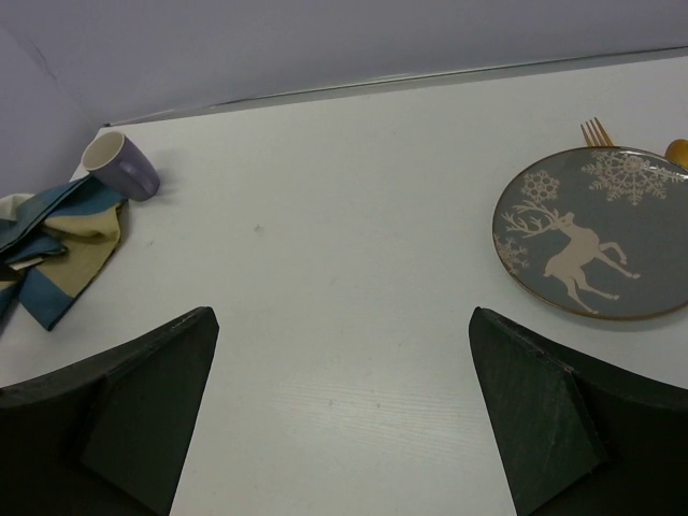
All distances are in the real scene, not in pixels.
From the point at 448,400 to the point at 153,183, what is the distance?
58.1cm

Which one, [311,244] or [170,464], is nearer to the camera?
[170,464]

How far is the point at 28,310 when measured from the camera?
2.235 ft

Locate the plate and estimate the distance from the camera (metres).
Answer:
(591, 230), 0.446 metres

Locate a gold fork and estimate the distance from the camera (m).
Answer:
(593,131), 0.511 m

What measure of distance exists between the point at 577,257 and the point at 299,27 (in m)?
0.514

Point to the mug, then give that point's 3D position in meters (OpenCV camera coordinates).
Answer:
(122, 163), at (-0.337, -0.143, 0.649)

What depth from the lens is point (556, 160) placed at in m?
0.491

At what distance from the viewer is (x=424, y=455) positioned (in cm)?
39.8

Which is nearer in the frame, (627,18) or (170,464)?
(170,464)

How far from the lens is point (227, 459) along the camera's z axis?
457 millimetres

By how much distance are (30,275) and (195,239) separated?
0.319 m

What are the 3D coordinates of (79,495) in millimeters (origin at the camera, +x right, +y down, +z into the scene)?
(-46, 42, 74)

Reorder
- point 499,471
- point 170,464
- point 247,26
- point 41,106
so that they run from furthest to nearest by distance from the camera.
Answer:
point 41,106, point 247,26, point 499,471, point 170,464

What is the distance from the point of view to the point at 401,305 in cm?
47.9

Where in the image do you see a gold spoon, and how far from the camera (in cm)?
(677,151), 44.7 cm

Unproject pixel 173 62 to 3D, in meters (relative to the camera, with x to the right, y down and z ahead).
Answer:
(-0.300, -0.349, 0.756)

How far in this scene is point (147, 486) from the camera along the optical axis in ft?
0.322

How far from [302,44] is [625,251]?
0.543 meters

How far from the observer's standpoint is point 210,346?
0.144 metres

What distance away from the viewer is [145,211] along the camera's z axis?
0.712 m
